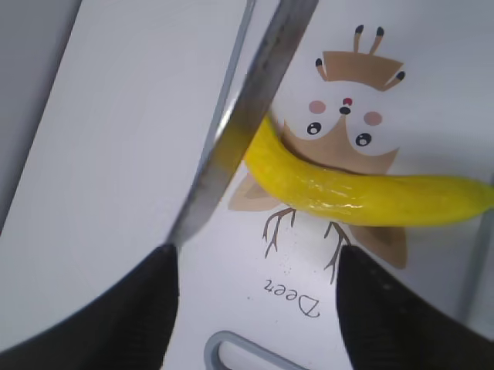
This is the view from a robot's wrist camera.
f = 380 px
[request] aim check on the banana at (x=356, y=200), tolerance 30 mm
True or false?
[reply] False
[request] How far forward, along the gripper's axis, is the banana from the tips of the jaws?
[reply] 123 mm
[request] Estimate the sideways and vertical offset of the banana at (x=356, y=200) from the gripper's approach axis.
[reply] Right 67 mm, down 32 mm
